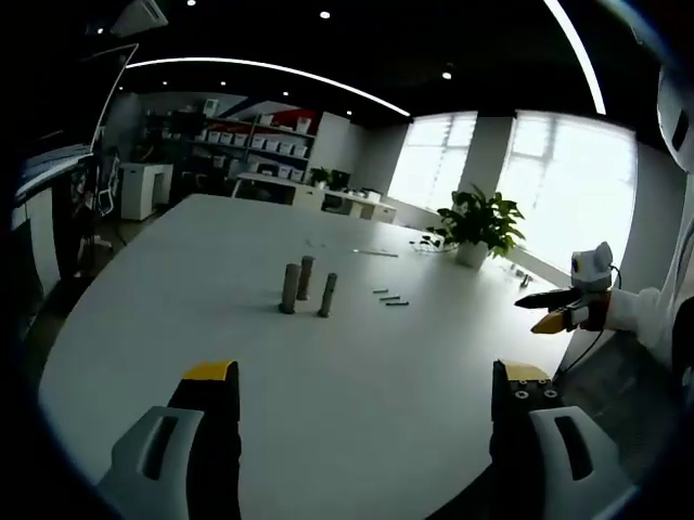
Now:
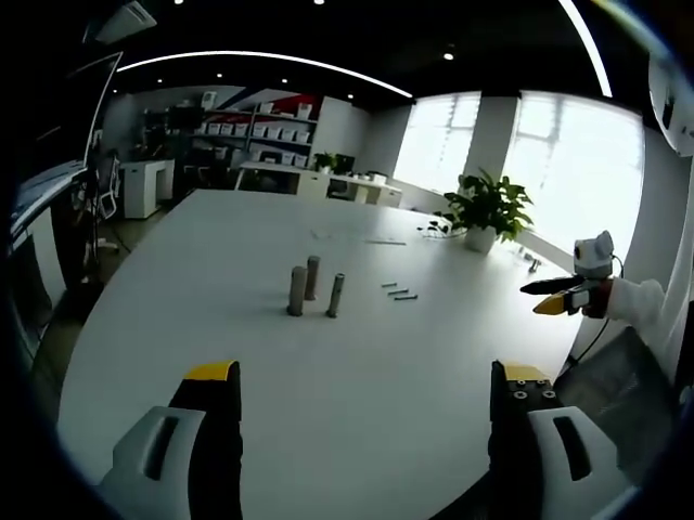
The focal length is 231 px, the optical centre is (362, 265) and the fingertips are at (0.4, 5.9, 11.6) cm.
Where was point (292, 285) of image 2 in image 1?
[286, 283]
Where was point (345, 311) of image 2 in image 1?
[337, 313]
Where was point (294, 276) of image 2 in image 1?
[287, 274]
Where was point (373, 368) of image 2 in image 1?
[365, 368]
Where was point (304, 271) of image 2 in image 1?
[297, 269]
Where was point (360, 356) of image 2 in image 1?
[352, 356]
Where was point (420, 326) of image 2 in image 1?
[413, 332]
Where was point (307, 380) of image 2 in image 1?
[299, 375]
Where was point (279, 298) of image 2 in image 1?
[271, 296]
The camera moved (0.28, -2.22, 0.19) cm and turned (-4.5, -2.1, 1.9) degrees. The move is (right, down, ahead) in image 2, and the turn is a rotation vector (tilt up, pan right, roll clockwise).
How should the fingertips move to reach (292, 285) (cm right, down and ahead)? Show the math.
Match in image 1: (286, 283)
Lens distortion: small
Without the rotation = (286, 283) rotated by (4.5, 2.1, -1.9) degrees = (296, 267)
Shift in y = 267 - 285 = -18 px
Pixels from centre = 267 - 265 = 2 px
Depth = (focal length × move down - pixels from centre × move ahead) / shift = (231 × (-2.22) - 2 × 0.19) / (-18) = (-512.82 - 0.38) / (-18) = -513.2 / (-18) = 28.5 cm
Right of the camera ≈ -9.0 cm
Down from the camera ≈ 2.6 cm
Offset = (right, down, depth) - fingertips = (-9.0, 2.6, 28.5) - (0.4, 5.9, 11.6) = (-9.4, -3.3, 16.9) cm
Would the fingertips close on that exact spot? no
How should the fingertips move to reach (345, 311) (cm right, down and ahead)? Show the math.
Match in image 1: (337, 313)
Lens distortion: small
Without the rotation = (337, 313) rotated by (4.5, 2.1, -1.9) degrees = (347, 295)
Shift in y = 295 - 311 = -16 px
Pixels from centre = 295 - 265 = 30 px
Depth = (focal length × move down - pixels from centre × move ahead) / shift = (231 × (-2.22) - 30 × 0.19) / (-16) = (-512.82 - 5.7) / (-16) = -518.52 / (-16) = 32.4 cm
Right of the camera ≈ -2.5 cm
Down from the camera ≈ 6.6 cm
Offset = (right, down, depth) - fingertips = (-2.5, 6.6, 32.4) - (0.4, 5.9, 11.6) = (-2.9, 0.7, 20.8) cm
Would the fingertips close on that exact spot? no
